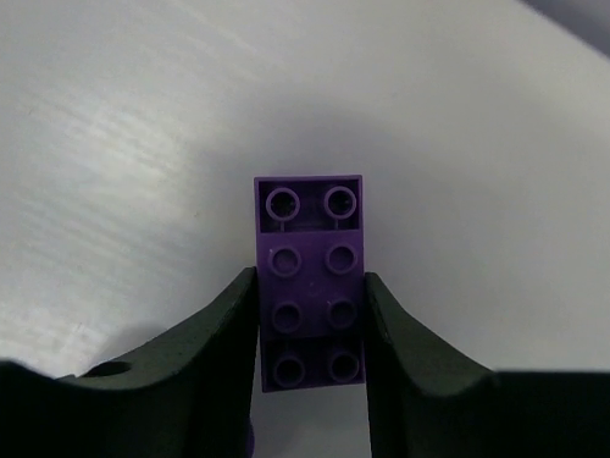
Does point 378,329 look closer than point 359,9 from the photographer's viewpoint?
Yes

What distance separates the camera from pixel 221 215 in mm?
148

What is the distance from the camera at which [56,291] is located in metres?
0.14

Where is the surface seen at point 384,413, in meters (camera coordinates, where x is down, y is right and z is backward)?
(0.033, 0.015, -0.086)

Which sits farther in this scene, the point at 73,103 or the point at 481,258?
the point at 481,258

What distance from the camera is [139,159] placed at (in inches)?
5.65

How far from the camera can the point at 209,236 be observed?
148 mm

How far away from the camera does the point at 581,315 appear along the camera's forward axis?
16.9 centimetres

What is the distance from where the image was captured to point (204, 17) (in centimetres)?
14.2

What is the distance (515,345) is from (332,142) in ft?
0.32

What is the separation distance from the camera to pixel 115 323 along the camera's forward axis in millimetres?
147

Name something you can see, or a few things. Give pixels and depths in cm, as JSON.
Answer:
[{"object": "purple brick", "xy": [310, 232], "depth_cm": 13.0}, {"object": "table", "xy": [127, 110], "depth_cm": 14.2}]

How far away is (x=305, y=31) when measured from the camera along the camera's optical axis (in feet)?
0.48

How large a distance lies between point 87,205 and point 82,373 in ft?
0.17

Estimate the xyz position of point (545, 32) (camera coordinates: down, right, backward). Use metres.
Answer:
(-0.067, 0.082, -0.157)

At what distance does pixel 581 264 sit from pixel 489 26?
90 millimetres

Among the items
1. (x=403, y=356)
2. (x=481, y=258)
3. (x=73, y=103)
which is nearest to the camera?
(x=403, y=356)

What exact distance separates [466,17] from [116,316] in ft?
0.48
